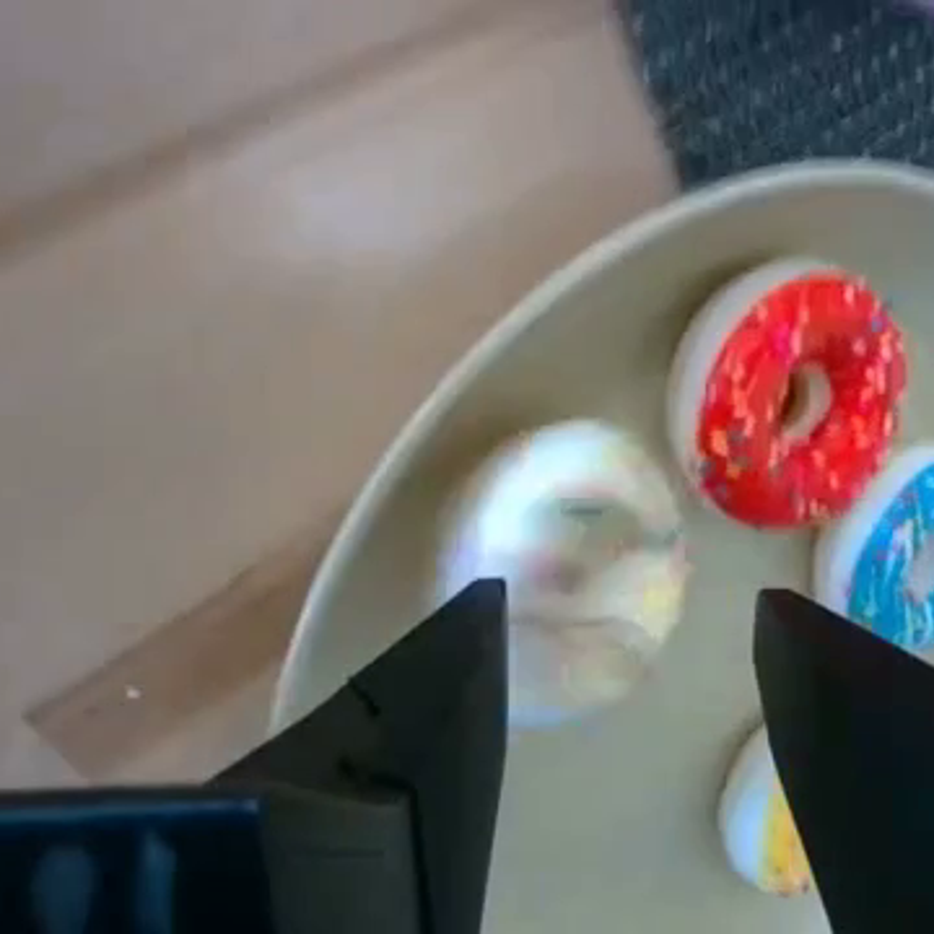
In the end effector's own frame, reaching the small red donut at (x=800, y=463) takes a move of 29mm to the right, 8mm up and 39mm forward.
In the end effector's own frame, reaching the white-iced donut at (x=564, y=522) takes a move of 11mm to the left, 7mm up and 17mm forward.
